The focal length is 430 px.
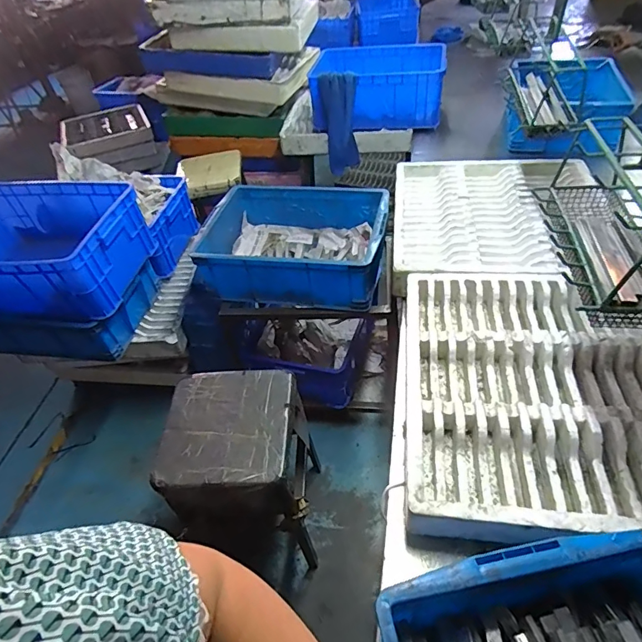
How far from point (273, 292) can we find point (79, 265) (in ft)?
1.550

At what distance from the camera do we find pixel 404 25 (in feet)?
7.604

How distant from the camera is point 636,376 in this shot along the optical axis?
30.09 inches

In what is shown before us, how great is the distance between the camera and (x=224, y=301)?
1.239 meters

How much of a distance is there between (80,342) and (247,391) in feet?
1.748

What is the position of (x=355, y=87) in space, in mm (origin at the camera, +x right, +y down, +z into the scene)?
(125, -854, 1585)

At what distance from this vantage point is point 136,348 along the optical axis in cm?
131.0

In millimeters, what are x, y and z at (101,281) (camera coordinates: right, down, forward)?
(-544, -97, 1076)

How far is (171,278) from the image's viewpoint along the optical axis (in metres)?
1.487

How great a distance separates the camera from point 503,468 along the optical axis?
0.681 meters

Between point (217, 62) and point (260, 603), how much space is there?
1.894 m

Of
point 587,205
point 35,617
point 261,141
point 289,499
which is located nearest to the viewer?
point 35,617

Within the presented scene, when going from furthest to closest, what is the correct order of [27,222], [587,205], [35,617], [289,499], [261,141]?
[261,141], [27,222], [289,499], [587,205], [35,617]

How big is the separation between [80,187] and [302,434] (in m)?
0.923

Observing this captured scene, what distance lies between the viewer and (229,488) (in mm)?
852

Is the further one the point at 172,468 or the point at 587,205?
the point at 172,468

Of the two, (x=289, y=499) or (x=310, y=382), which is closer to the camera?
(x=289, y=499)

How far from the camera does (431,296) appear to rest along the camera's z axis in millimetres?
955

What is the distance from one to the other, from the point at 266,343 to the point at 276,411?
479mm

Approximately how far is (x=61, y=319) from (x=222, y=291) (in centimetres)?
41.7

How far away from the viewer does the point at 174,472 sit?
0.870 metres

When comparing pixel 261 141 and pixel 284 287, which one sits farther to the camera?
pixel 261 141

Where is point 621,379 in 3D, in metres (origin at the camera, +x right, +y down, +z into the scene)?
(0.526, 0.102, 0.759)
